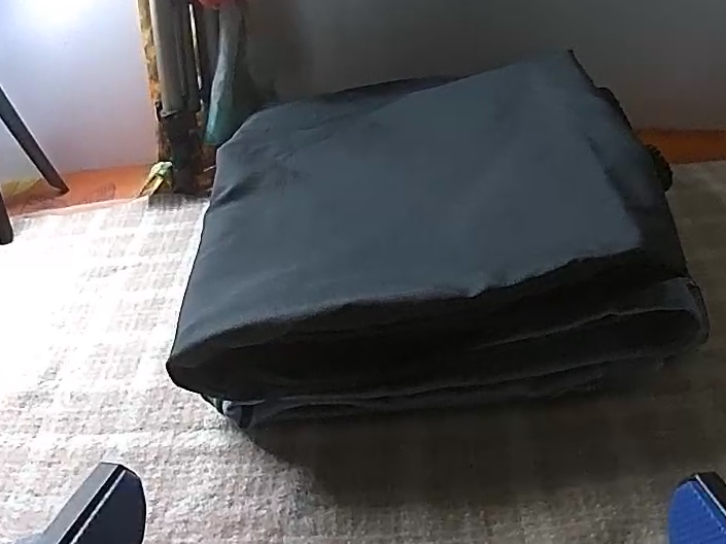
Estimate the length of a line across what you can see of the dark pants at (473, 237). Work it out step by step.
Real size ~ 21.8 cm
Endpoints: (187, 287), (669, 204)
Apparent size = sqrt((669 - 187)**2 + (287 - 204)**2) = 489 px
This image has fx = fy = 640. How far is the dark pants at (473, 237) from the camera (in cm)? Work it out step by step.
Distance from the camera = focal length * real size / apparent size = 640 * 21.8 / 489 = 28.5 cm
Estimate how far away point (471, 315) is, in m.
0.245
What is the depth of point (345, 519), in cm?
24.0
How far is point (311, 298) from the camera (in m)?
0.247
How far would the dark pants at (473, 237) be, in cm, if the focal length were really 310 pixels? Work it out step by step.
Distance from the camera = focal length * real size / apparent size = 310 * 21.8 / 489 = 13.8 cm
